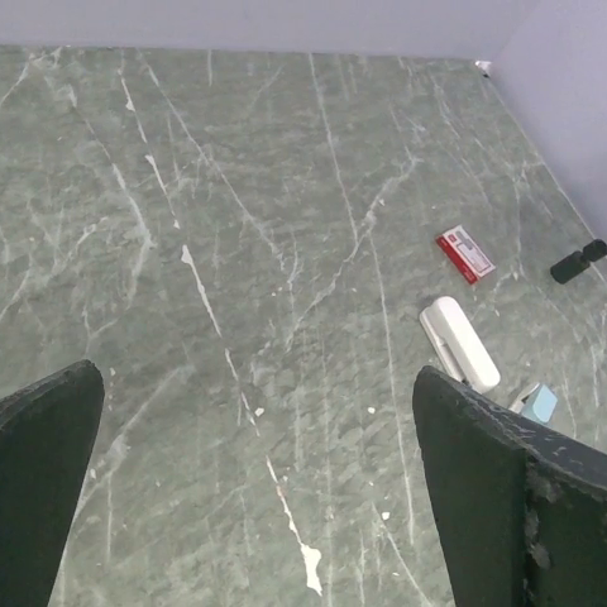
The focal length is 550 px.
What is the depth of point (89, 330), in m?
0.458
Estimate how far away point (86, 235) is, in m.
0.498
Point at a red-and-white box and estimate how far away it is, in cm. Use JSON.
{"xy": [454, 240], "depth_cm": 65.8}
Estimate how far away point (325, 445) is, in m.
0.485
